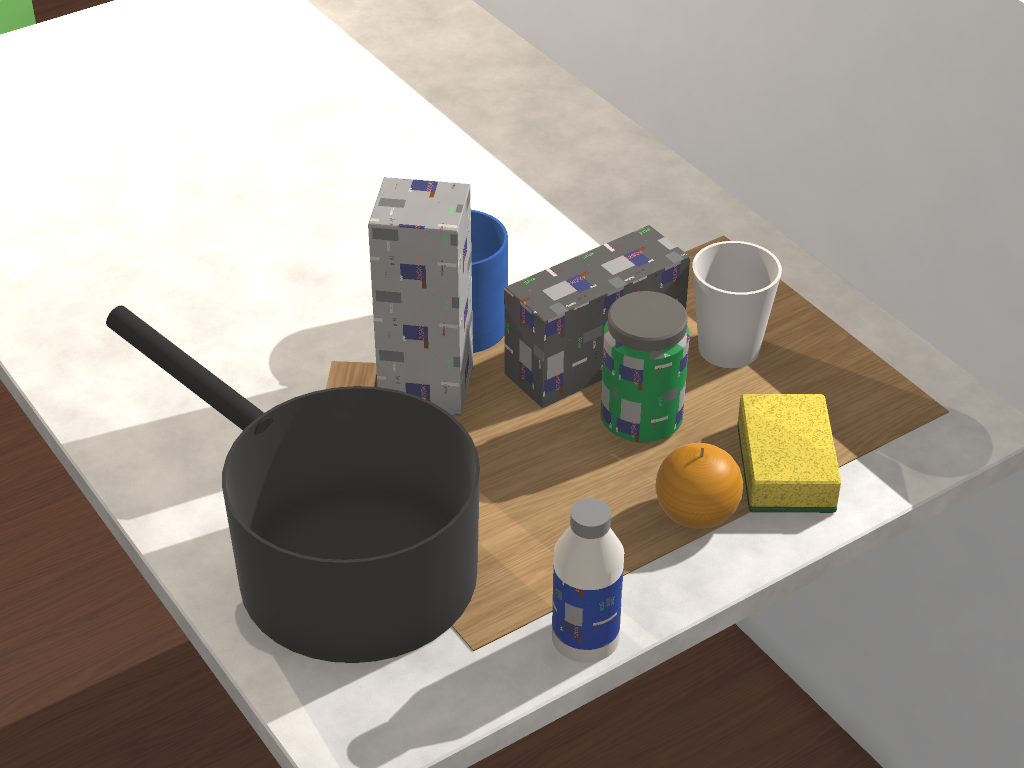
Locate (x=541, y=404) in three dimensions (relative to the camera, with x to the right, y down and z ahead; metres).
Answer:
(0.026, 0.018, 1.683)

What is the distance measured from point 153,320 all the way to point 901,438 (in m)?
0.705

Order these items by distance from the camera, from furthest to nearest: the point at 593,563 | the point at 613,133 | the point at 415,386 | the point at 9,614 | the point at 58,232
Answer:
the point at 9,614
the point at 613,133
the point at 58,232
the point at 415,386
the point at 593,563

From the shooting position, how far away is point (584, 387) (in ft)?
5.594

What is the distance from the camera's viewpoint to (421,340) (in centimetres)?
162.7

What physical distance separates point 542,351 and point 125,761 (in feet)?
3.367

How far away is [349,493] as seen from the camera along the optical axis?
1597 mm

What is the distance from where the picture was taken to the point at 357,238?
6.183 feet

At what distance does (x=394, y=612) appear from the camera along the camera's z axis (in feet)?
4.685

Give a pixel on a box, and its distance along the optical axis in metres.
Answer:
(423,289), 1.590 metres

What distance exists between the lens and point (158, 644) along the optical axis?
2.521 meters

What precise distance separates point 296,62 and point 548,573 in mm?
850

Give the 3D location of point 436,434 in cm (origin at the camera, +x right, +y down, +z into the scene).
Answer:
(-6.2, 4.1, 153.0)

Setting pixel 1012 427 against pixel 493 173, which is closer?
pixel 1012 427

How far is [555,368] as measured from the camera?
1.665 m

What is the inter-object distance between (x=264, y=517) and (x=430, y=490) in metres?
0.140

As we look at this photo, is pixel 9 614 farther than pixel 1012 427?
Yes

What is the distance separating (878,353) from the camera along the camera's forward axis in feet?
5.737
